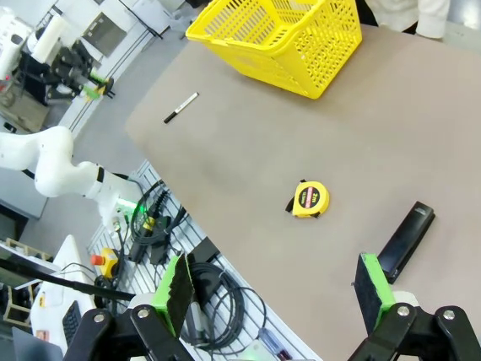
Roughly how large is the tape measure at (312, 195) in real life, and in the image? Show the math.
Actual size ≈ 6.4 cm
Endpoints: (301, 217), (319, 183)
Apparent size = √((319 − 301)² + (217 − 183)²) = 38 px
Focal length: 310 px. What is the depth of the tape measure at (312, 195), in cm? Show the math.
Depth = focal length × actual size ÷ apparent size = 310 × 6.4 ÷ 38 = 52.2 cm
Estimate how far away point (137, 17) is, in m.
3.821
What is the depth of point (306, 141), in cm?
58.6
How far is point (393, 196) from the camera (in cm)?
44.9
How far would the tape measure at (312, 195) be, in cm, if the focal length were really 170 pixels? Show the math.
Depth = focal length × actual size ÷ apparent size = 170 × 6.4 ÷ 38 = 28.6 cm
